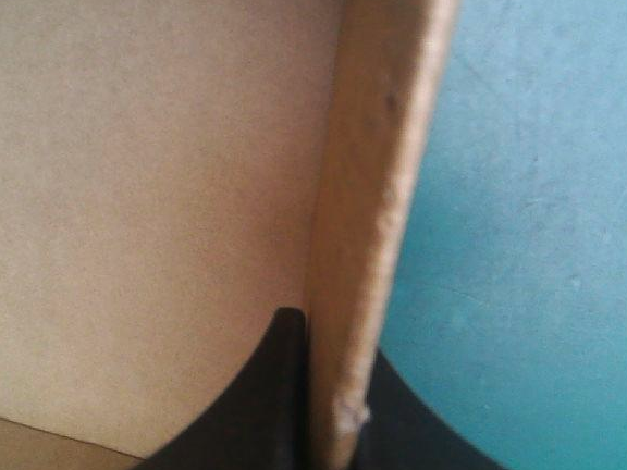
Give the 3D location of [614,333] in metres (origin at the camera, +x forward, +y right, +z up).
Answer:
(0.168, 0.092, -0.030)

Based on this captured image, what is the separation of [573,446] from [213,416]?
14.8cm

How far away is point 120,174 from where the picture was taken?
6.34 inches

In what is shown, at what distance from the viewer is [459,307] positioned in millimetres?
171

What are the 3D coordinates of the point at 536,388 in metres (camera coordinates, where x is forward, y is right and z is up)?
(0.176, 0.071, -0.049)

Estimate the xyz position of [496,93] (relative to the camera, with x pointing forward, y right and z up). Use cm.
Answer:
(15.1, 5.2, 4.0)

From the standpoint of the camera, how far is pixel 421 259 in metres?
0.17

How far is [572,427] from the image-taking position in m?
0.18

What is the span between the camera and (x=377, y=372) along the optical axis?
0.299 ft

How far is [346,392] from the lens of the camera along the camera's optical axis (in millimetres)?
85

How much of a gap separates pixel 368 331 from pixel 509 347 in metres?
0.11

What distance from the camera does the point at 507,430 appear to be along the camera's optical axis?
0.18 metres

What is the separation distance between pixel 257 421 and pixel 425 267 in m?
0.10

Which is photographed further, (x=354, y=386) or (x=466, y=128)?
(x=466, y=128)

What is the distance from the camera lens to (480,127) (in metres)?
0.15

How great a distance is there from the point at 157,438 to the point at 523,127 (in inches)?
6.09

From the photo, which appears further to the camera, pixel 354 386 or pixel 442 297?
pixel 442 297

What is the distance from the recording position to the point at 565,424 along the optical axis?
0.18 metres

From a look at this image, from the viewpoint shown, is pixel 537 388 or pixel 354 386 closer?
pixel 354 386

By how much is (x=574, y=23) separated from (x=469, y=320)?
91mm

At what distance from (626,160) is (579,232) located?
0.078 feet
